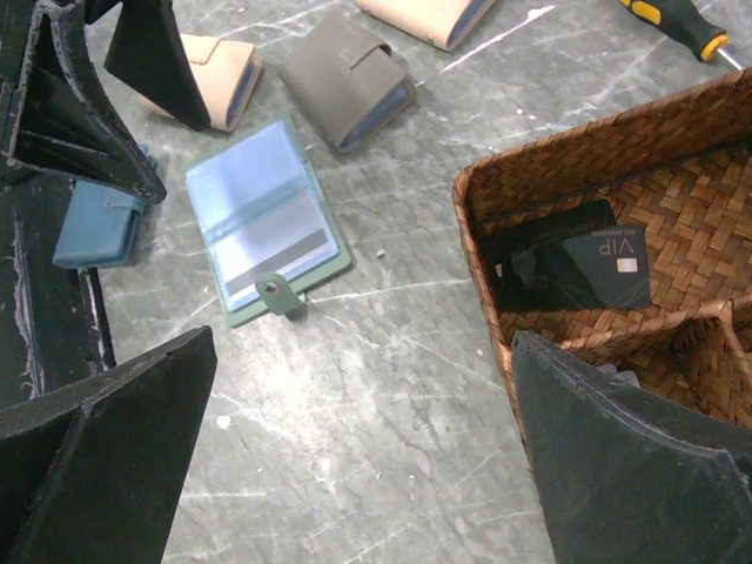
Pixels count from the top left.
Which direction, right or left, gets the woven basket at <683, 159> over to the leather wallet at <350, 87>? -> Left
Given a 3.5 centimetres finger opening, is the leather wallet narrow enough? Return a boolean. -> False
